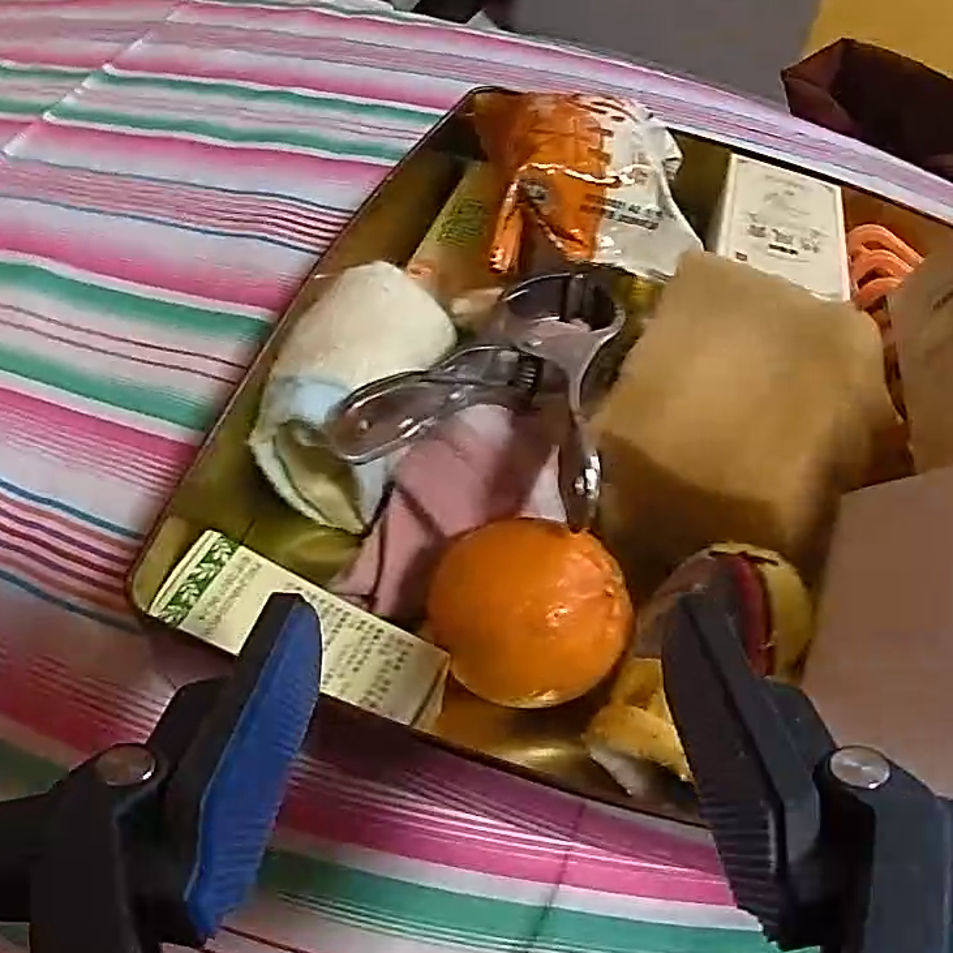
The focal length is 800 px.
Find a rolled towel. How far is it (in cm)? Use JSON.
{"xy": [337, 387], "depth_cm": 20.6}
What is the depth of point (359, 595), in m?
0.205
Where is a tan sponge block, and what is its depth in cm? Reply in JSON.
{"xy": [730, 426], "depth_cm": 19.5}
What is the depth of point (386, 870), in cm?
16.7
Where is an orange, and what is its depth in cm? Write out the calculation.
Location: (528, 615)
Endpoints: (485, 524), (573, 699)
Size in the image = √((573 - 485)² + (699 - 524)²) = 196 px
True size ≈ 4.6 cm
Distance from the camera = focal length × true size / size in the image = 800 × 4.6 / 196 = 18.8 cm
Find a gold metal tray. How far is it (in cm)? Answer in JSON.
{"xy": [180, 546], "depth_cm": 18.5}
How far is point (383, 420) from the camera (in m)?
0.208
